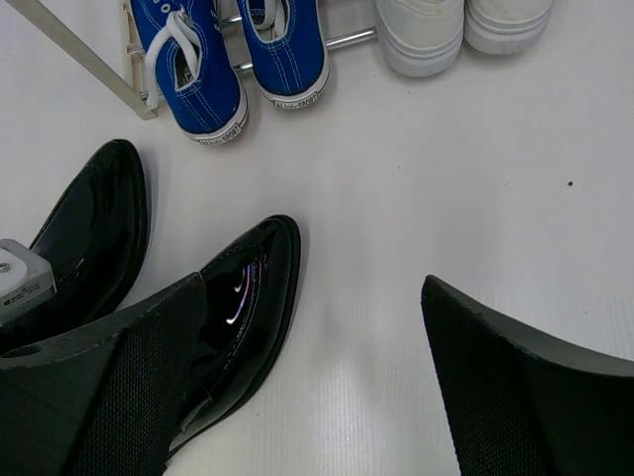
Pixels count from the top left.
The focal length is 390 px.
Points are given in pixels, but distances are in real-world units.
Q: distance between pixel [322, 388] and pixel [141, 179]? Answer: About 0.258 metres
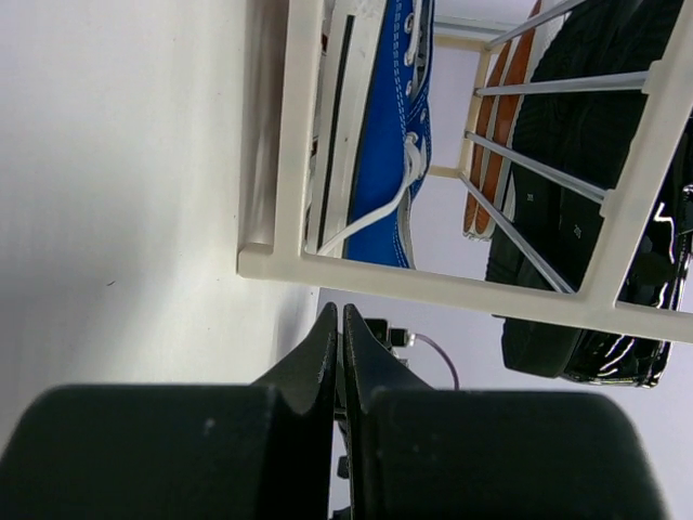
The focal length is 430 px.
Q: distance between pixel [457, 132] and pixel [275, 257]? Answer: About 0.651 metres
